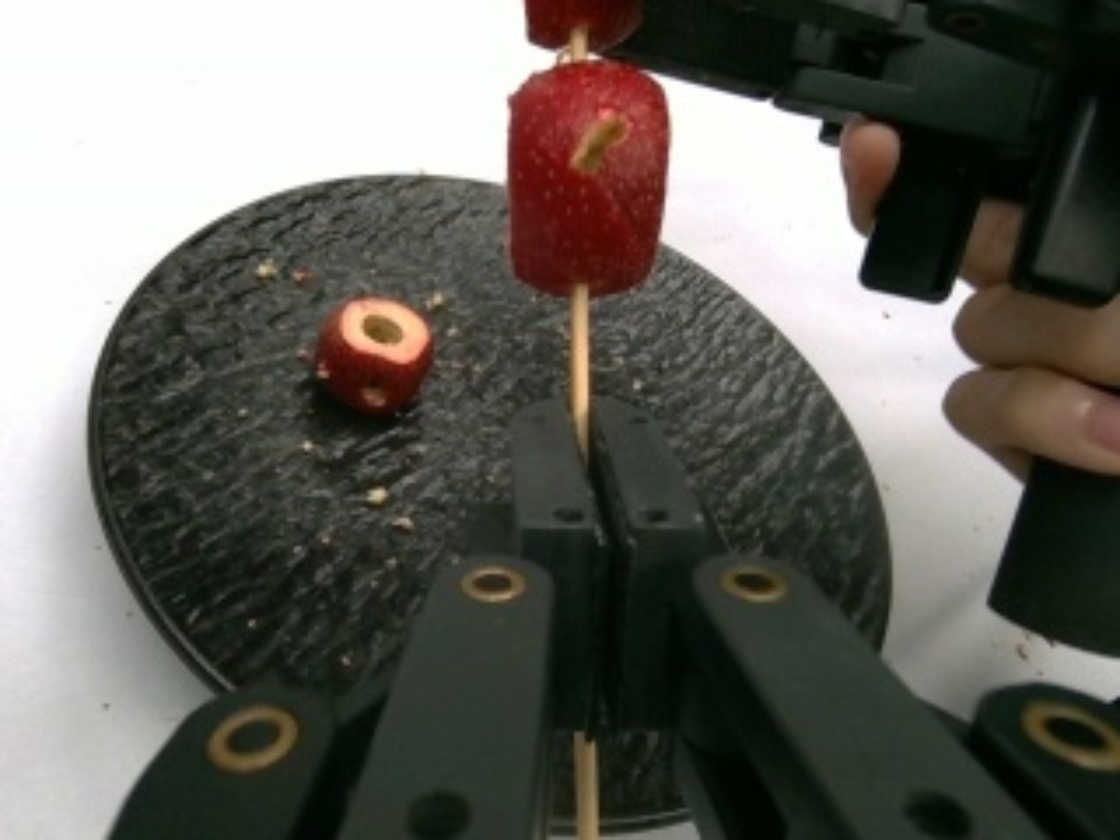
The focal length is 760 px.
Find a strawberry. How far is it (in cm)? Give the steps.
Position in the image: (589, 120)
Edges: (588, 61), (588, 281)
Apparent size = 281 − 61 = 220 px
Physical size ≈ 2.5 cm
Depth = focal length × physical size ÷ apparent size = 760 × 2.5 ÷ 220 = 8.6 cm
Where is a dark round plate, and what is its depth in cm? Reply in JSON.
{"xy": [274, 568], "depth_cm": 16.0}
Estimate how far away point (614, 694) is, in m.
0.074
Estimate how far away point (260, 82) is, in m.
0.318
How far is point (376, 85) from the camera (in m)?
0.343
